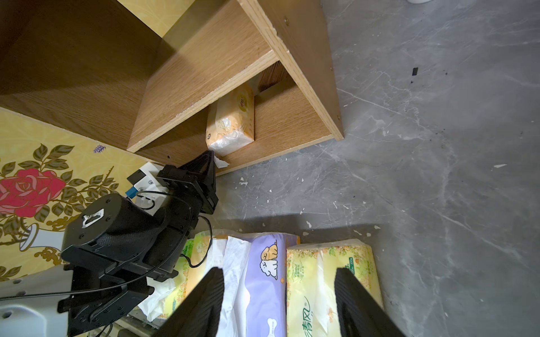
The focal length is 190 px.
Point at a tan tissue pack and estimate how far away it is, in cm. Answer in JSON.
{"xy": [231, 114], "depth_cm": 34.0}
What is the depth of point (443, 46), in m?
0.250
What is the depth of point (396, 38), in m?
0.289
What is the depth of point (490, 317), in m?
0.165
